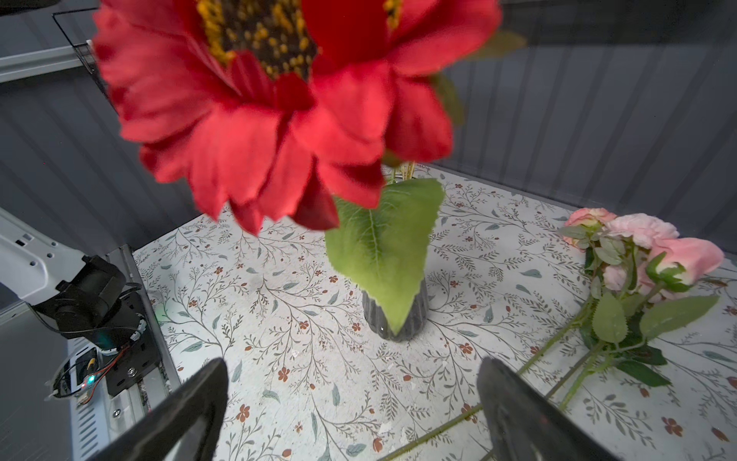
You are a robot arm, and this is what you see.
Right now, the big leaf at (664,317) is 0.379 m from the gripper tips.
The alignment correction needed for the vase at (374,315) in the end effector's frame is 0.023 m right and 0.197 m down.
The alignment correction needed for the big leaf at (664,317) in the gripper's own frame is 0.329 m right and 0.119 m down.
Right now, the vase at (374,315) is 0.302 m from the gripper tips.
